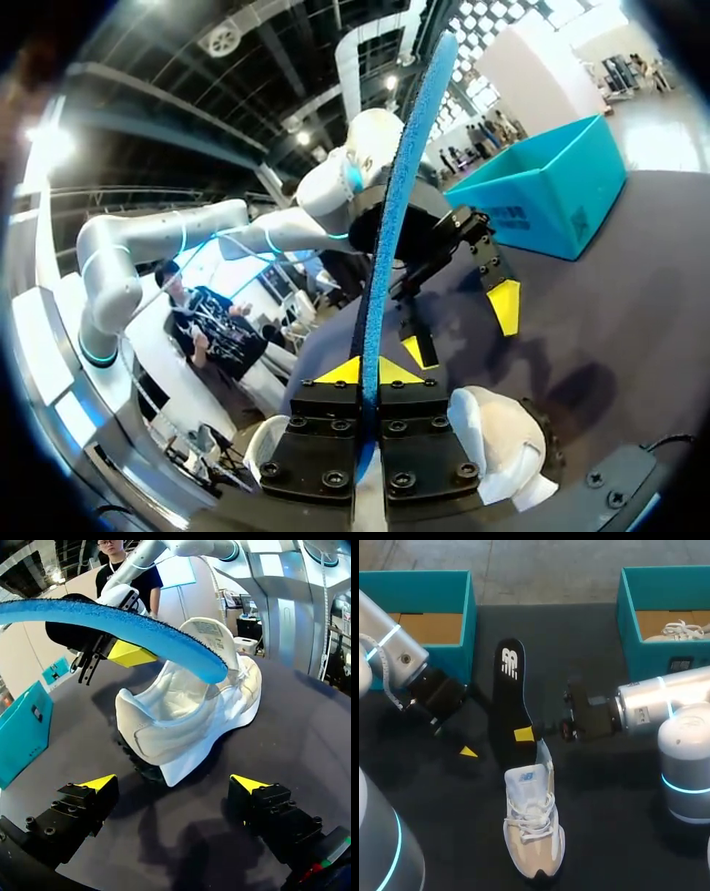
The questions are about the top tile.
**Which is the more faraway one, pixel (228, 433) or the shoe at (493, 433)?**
pixel (228, 433)

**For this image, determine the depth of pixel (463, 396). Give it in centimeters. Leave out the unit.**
9.9

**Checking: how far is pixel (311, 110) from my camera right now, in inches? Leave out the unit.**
196.2

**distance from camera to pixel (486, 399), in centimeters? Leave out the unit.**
9.8

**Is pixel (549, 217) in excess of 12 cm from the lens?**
yep

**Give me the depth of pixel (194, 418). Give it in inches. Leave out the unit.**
64.7

